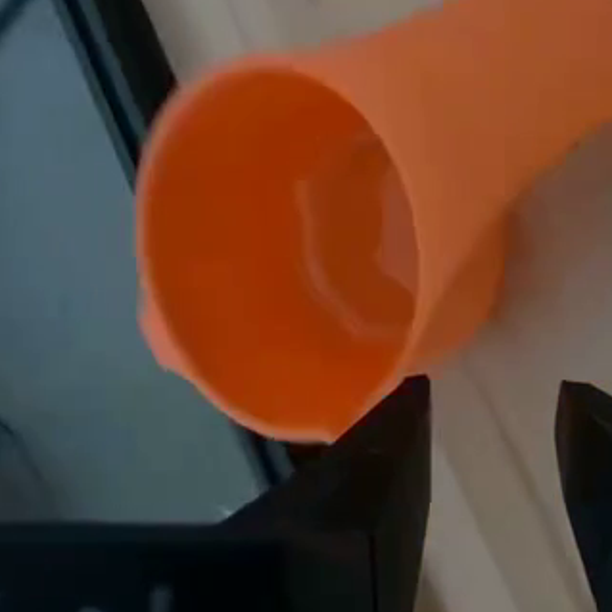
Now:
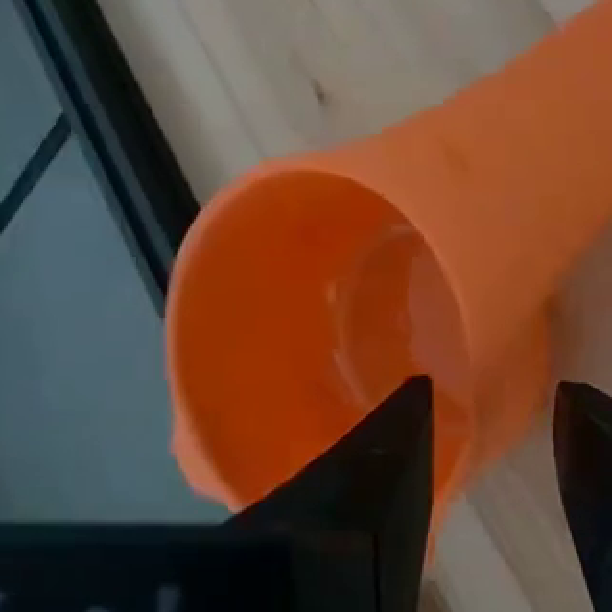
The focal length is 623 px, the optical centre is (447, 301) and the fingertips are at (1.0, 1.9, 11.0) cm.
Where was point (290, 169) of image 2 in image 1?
[267, 67]
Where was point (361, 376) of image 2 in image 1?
[330, 276]
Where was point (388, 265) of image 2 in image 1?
[359, 170]
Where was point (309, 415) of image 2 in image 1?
[278, 307]
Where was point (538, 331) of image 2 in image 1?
[495, 241]
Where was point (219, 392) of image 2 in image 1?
[188, 273]
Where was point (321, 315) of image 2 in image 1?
[291, 206]
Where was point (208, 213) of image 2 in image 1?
[181, 99]
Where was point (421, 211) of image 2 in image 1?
[392, 130]
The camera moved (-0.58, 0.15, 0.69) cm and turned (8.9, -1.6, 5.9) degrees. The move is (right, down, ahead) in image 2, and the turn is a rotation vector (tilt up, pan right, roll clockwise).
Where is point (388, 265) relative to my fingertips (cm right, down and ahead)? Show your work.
Same point in image 1: (359, 170)
Lens distortion: small
With the camera's turn undone = (359, 170) rotated by (-8.9, 1.6, -5.9) degrees = (370, 277)
Parallax in x = 370 - 388 = -18 px
Pixels from centre = 370 - 447 = -77 px
Depth = (focal length × move right - pixels from centre × move ahead) / parallax = (623 × (-0.58) - (-77) × 0.69) / (-18) = (-361.34 - (-53.13)) / (-18) = -308.21 / (-18) = 17.1 cm
Right of the camera = (x - centre x) × depth / focal length = (388 - 447) × 17.1 / 623 = -1.6 cm
Down from the camera = (y - centre y) × depth / focal length = (265 - 301) × 17.1 / 623 = -1.0 cm
Offset = (right, down, depth) - fingertips = (-1.6, -1.0, 17.1) - (1.0, 1.9, 11.0) = (-2.6, -2.9, 6.1) cm
If I closed now, would that point be between the fingertips? no
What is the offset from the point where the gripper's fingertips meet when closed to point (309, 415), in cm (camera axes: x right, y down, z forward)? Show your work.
Same point in image 1: (278, 307)
Lens distortion: small
With the camera's turn undone = (278, 307) rotated by (-8.9, 1.6, -5.9) degrees = (301, 421)
Parallax in x = 301 - 309 = -8 px, too small to triangulate
Depth by eye ≈ 15.8 cm
Right of the camera = (x - centre x) × depth / focal length = (309 - 447) × 15.8 / 623 = -3.5 cm
Down from the camera = (y - centre y) × depth / focal length = (415 - 301) × 15.8 / 623 = 2.9 cm
Offset = (right, down, depth) - fingertips = (-3.5, 2.9, 15.8) - (1.0, 1.9, 11.0) = (-4.5, 1.0, 4.8) cm
If I closed now, would that point be between the fingertips? no
